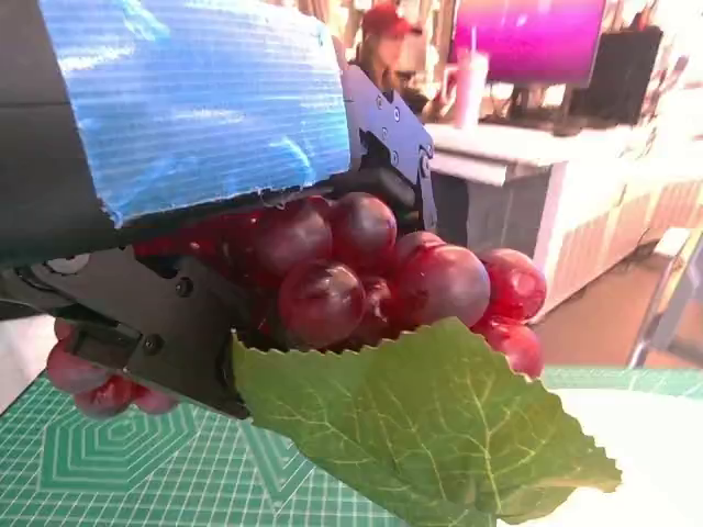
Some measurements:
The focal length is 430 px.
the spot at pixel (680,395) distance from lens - 362 millimetres
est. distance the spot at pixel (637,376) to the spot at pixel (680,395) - 33 millimetres
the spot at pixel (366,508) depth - 264 millimetres
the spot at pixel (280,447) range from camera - 307 millimetres
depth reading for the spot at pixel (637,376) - 384 millimetres
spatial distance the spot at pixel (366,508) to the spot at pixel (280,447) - 77 millimetres
